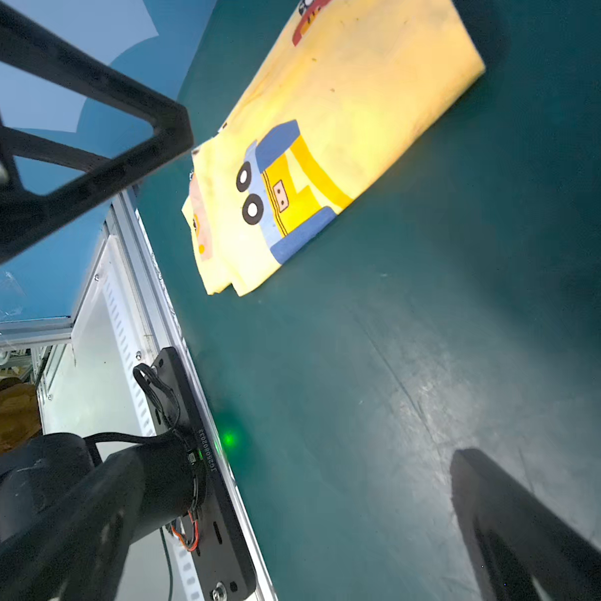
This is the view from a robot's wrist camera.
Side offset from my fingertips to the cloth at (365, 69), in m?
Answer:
right by 0.039 m
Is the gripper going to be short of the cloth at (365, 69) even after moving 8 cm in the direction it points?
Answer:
yes
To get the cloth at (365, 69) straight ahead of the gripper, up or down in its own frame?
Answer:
up
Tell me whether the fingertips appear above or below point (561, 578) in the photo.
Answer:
above
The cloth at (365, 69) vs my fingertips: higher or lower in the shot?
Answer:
higher
